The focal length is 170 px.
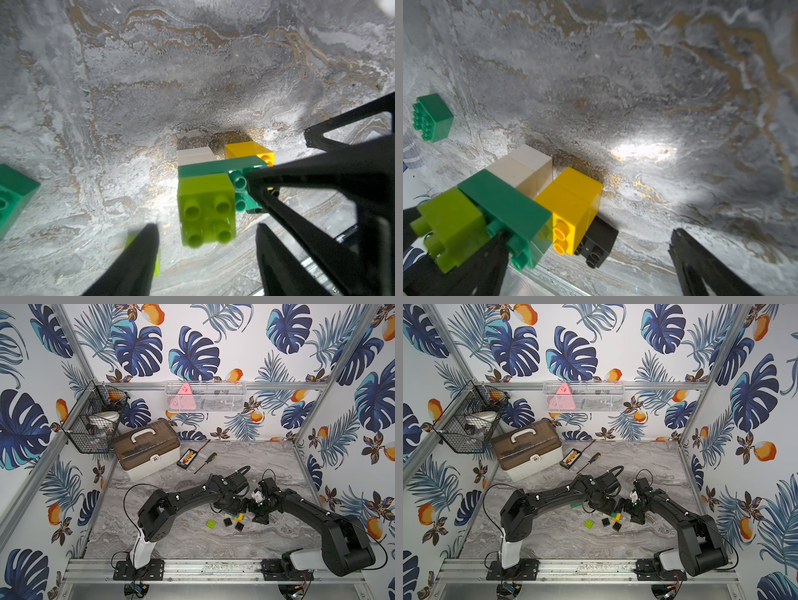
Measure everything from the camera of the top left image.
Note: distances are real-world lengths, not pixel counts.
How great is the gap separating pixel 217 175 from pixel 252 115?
87mm

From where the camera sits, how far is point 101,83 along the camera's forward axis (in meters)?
0.138

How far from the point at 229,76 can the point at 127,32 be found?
0.290ft

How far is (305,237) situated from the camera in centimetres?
7.8

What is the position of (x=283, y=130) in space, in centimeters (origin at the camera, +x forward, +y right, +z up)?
(17.0, 9.1, 1.8)

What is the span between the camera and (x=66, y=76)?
0.441ft

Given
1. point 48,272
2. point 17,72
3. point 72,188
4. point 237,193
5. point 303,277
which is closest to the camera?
point 303,277

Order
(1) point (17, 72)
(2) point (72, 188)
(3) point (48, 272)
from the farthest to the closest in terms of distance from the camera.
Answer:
1. (3) point (48, 272)
2. (2) point (72, 188)
3. (1) point (17, 72)

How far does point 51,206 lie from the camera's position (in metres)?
0.162

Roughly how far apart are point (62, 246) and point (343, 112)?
0.318 metres

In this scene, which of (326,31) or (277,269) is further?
(326,31)

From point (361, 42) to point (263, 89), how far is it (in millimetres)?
112

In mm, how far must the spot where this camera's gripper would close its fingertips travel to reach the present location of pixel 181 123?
92

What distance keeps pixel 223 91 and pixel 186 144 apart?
5.8cm

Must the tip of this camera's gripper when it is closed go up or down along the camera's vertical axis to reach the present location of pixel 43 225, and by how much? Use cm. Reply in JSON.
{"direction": "down", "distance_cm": 2.0}

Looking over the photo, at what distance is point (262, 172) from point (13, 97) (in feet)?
0.617

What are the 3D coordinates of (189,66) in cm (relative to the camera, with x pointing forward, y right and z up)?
(14.2, -0.6, 6.6)

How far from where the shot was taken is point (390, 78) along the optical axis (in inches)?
6.59

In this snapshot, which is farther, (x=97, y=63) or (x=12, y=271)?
(x=12, y=271)

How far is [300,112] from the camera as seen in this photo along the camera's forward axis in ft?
0.546

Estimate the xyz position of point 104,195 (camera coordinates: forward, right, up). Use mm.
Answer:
(165, -87, -41)

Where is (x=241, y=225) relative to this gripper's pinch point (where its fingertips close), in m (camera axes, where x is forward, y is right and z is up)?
(0.099, 0.046, -0.039)

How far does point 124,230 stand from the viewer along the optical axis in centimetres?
17.8

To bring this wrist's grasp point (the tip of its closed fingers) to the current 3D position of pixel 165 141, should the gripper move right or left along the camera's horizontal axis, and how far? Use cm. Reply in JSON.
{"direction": "left", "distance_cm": 3.5}

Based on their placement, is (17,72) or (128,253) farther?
(17,72)

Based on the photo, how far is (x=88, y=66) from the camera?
0.439 feet

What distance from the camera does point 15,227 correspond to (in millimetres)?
163
